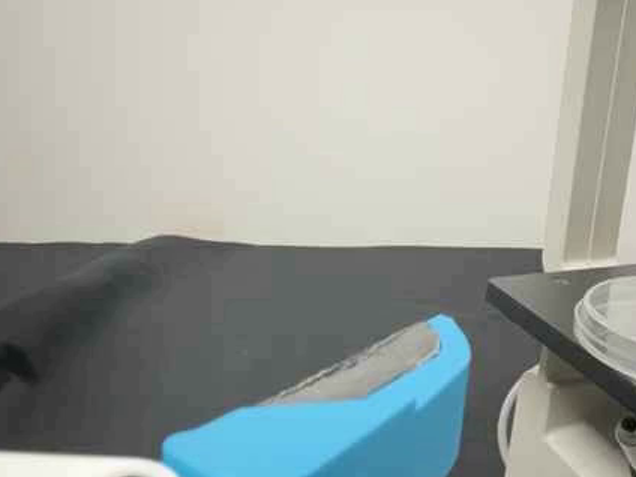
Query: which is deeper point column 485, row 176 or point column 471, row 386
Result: Point column 485, row 176.
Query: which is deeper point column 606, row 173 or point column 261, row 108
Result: Point column 261, row 108.
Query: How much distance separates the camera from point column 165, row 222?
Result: 97.7 centimetres.
